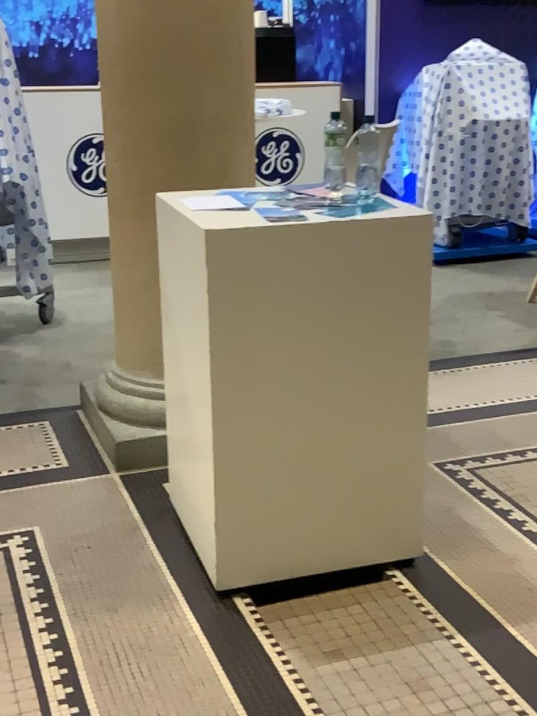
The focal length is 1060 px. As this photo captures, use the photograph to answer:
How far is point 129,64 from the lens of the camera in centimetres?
339

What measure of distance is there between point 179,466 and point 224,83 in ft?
4.33

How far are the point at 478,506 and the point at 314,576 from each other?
691 mm

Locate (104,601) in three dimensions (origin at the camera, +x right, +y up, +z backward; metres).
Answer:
(-0.43, -0.64, -2.79)

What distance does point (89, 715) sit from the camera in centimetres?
231

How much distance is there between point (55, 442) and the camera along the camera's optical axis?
3.86m

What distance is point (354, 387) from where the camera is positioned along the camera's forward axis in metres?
2.74

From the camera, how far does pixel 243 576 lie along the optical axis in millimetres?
2803

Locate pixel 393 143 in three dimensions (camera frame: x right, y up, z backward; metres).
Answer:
(0.37, 0.63, -3.09)

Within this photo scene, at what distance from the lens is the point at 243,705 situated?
7.72 ft

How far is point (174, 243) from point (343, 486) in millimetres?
798

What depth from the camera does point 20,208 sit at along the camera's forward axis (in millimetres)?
4992

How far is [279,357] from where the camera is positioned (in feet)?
8.72

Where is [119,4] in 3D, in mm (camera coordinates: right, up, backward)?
(-467, 1114, -3326)

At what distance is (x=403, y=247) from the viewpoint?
2.67m
